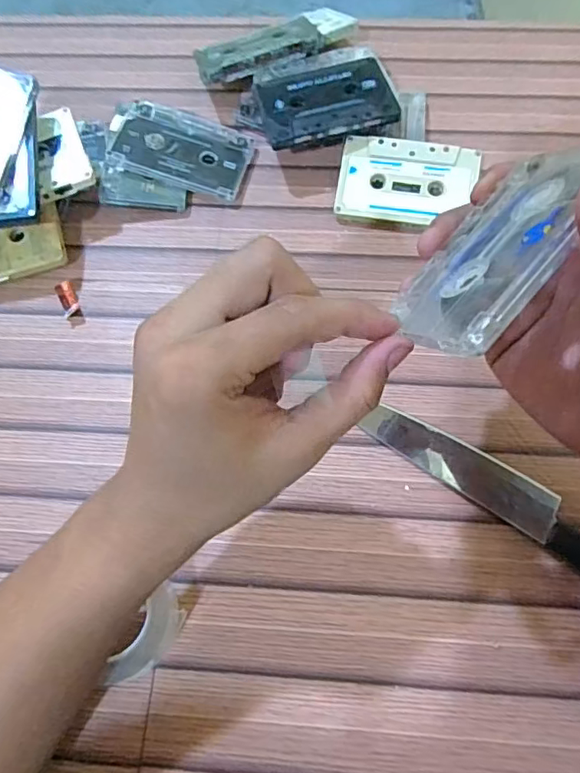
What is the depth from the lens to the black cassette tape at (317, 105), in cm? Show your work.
Edges: (260, 113), (393, 84)
True size across the line of sight ≈ 10.4 cm
Apparent size = sqrt((393 - 260)^2 + (113 - 84)^2) = 136 px
Focal length ≈ 540 px
Depth = focal length * true size / apparent size = 540 * 10.4 / 136 = 41.3 cm
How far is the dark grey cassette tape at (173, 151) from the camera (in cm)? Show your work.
Edges: (109, 125), (247, 172)
True size across the line of sight ≈ 11.4 cm
Apparent size = sqrt((247 - 109)^2 + (172 - 125)^2) = 146 px
Depth = focal length * true size / apparent size = 540 * 11.4 / 146 = 42.2 cm
